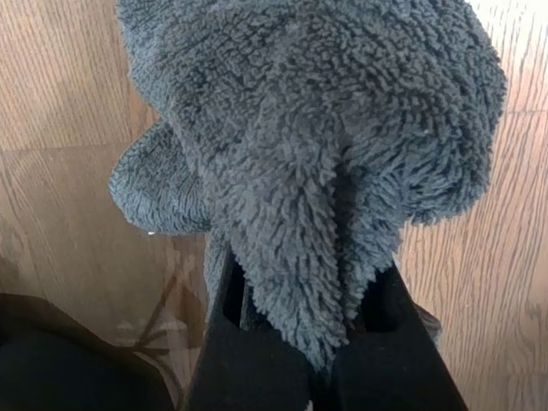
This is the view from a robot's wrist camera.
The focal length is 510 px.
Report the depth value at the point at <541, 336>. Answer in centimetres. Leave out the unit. 57.4
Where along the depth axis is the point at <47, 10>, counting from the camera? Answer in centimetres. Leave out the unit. 41.5
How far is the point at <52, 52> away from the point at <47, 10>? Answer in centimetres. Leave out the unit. 3.5
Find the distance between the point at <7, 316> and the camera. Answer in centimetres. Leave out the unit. 55.2
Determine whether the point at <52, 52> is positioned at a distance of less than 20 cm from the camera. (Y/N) N
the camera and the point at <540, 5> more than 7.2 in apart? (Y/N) Y
